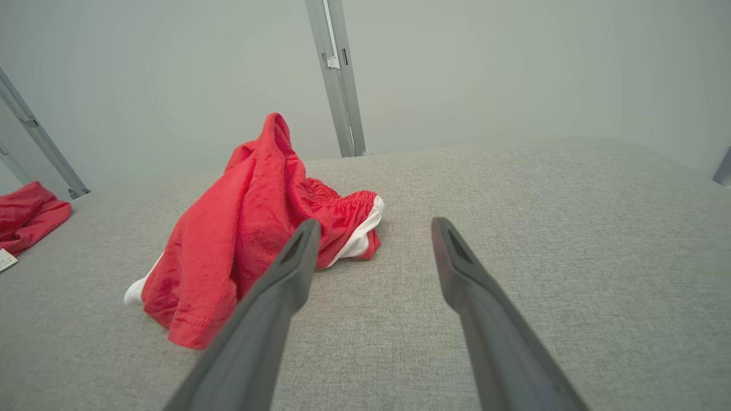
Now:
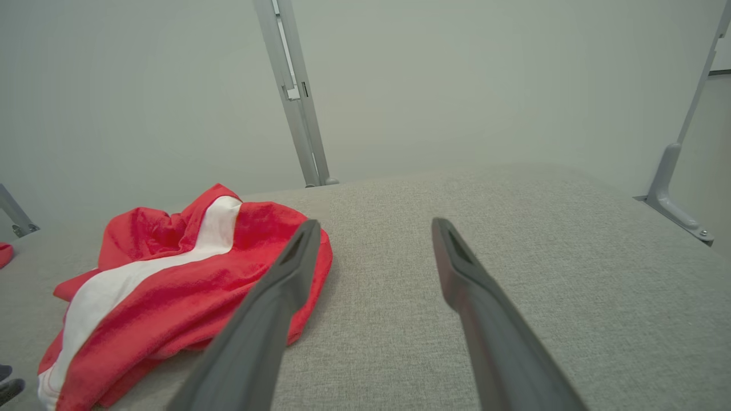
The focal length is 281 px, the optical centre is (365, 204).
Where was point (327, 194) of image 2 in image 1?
[369, 163]
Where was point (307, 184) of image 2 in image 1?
[342, 154]
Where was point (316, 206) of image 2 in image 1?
[358, 174]
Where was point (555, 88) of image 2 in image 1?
[620, 57]
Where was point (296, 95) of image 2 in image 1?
[335, 64]
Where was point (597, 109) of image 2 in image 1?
[664, 83]
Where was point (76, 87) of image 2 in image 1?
[123, 55]
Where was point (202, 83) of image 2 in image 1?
[242, 51]
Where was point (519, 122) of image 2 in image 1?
[575, 95]
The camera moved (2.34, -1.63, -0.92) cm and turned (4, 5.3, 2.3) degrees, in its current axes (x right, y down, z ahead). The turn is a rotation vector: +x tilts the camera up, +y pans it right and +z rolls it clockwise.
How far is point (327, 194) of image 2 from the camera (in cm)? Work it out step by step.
In image 1: (369, 163)
Lens distortion: small
With the camera's turn undone = (369, 163) rotated by (-4, -5.3, -2.3) degrees = (342, 183)
Shift in x = 342 - 327 = 15 px
Pixels from centre = 342 - 365 = -23 px
Depth = (focal length * move right - pixels from centre * move ahead) / shift = (281 * 2.34 - (-23) * (-0.92)) / 15 = (657.54 - 21.16) / 15 = 636.38 / 15 = 42.4 cm
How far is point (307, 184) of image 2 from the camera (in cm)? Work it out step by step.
In image 1: (342, 154)
Lens distortion: small
With the camera's turn undone = (342, 154) rotated by (-4, -5.3, -2.3) degrees = (314, 175)
Shift in y = 175 - 184 = -9 px, too small to triangulate
Depth by eye: about 75.8 cm
